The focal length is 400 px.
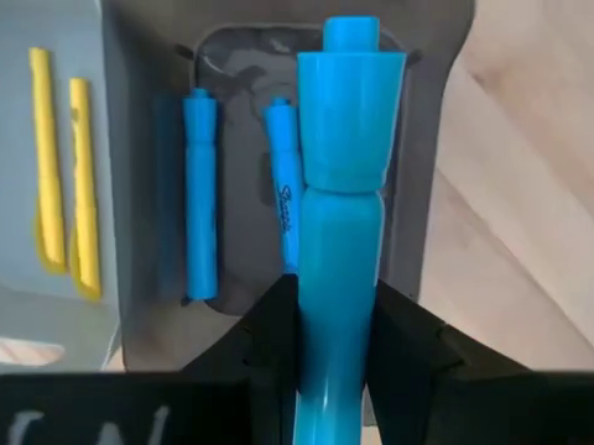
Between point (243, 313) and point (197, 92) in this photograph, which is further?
point (243, 313)

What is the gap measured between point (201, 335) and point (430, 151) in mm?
186

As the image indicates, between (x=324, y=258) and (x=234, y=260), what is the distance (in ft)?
0.58

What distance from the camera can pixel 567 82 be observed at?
0.22m

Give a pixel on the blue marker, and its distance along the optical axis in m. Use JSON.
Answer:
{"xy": [343, 186], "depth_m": 0.077}

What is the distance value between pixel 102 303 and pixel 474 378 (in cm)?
26.2

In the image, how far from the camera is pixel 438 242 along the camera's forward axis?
243 mm

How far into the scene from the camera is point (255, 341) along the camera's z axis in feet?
0.22

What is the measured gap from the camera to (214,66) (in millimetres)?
229

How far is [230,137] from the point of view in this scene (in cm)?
23.6

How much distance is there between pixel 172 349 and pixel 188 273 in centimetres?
6.6

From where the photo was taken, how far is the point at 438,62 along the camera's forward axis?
220 mm

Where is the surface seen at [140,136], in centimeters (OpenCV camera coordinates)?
(-7.9, -4.4, 20.2)

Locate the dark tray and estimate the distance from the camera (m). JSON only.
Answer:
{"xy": [417, 146], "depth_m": 0.230}

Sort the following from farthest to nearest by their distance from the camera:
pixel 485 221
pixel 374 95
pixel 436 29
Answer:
1. pixel 485 221
2. pixel 436 29
3. pixel 374 95

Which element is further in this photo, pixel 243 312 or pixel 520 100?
pixel 243 312

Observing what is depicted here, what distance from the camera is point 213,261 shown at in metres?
0.24

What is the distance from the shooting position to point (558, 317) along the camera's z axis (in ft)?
0.82

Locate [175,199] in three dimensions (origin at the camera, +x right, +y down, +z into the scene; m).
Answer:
(-0.073, -0.014, 0.239)
